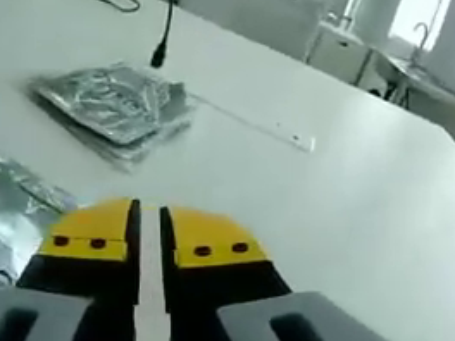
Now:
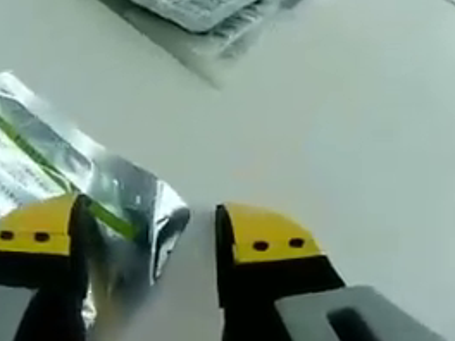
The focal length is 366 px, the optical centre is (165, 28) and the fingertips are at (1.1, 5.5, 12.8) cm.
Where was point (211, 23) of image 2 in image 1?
[127, 140]
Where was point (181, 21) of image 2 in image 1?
[109, 136]
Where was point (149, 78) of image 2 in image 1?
[89, 167]
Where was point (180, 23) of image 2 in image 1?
[108, 137]
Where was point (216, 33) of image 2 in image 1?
[128, 147]
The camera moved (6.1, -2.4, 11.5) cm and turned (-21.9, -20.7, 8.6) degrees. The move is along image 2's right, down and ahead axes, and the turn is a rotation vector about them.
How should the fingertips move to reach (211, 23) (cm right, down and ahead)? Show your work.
Match in image 1: (127, 140)
Lens distortion: small
Corrected for the turn = (127, 140) rotated by (21.9, 20.7, -8.6) degrees = (268, -9)
Disparity in x = 268 − 211 = 57 px
Pixels from centre = 268 − 165 = 103 px
Depth = (focal length × move right − pixels from centre × move ahead) ÷ disparity = (366 × 6.1 − 103 × 11.5) ÷ 57 = (2232.6 − 1184.5) ÷ 57 = 1048.1 ÷ 57 = 18.4 cm
Right of the camera = (x − centre x) × depth ÷ focal length = (211 − 165) × 18.4 ÷ 366 = 2.3 cm
Down from the camera = (y − centre y) × depth ÷ focal length = (23 − 28) × 18.4 ÷ 366 = -0.3 cm
Offset = (right, down, depth) − fingertips = (2.3, -0.3, 18.4) − (1.1, 5.5, 12.8) = (1.2, -5.8, 5.6) cm
If I closed now, would that point be between the fingertips? no
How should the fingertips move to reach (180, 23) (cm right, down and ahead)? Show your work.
Match in image 1: (108, 137)
Lens distortion: small
Corrected for the turn = (108, 137) rotated by (21.9, 20.7, -8.6) degrees = (249, -9)
Disparity in x = 249 − 180 = 69 px
Pixels from centre = 249 − 165 = 84 px
Depth = (focal length × move right − pixels from centre × move ahead) ÷ disparity = (366 × 6.1 − 84 × 11.5) ÷ 69 = (2232.6 − 966) ÷ 69 = 1266.6 ÷ 69 = 18.4 cm
Right of the camera = (x − centre x) × depth ÷ focal length = (180 − 165) × 18.4 ÷ 366 = 0.8 cm
Down from the camera = (y − centre y) × depth ÷ focal length = (23 − 28) × 18.4 ÷ 366 = -0.3 cm
Offset = (right, down, depth) − fingertips = (0.8, -0.3, 18.4) − (1.1, 5.5, 12.8) = (-0.3, -5.8, 5.6) cm
If I closed now, would that point be between the fingertips? no
